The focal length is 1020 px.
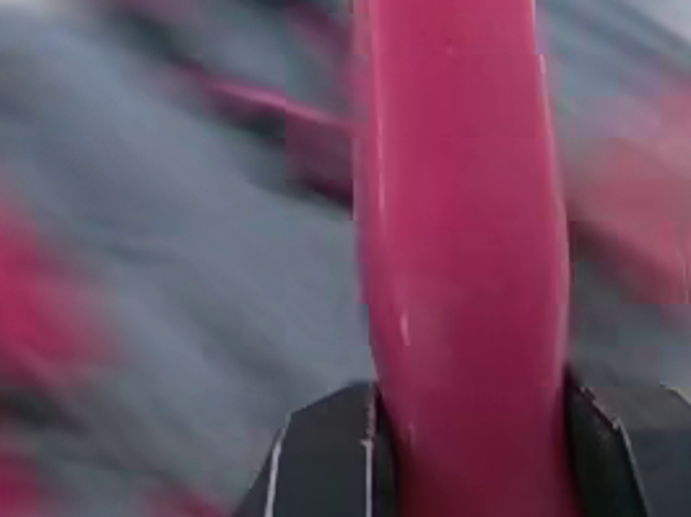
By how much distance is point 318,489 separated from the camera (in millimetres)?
72

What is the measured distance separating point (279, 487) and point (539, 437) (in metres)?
0.024

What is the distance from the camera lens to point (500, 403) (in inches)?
3.40

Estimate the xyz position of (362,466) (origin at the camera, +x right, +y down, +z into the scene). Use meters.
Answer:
(0.001, 0.016, 0.075)

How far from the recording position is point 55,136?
0.250 meters

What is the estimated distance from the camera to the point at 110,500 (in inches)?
7.34

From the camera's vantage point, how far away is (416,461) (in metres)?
0.085

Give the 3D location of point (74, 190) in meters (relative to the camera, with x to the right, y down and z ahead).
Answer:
(-0.063, -0.015, 0.240)

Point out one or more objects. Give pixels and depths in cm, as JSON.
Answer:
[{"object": "screwdriver", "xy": [453, 164], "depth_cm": 9.8}]

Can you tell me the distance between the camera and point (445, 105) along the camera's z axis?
10.1cm

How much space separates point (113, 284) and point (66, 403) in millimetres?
32

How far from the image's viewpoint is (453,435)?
0.280 ft

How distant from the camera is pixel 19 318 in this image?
21.2 cm
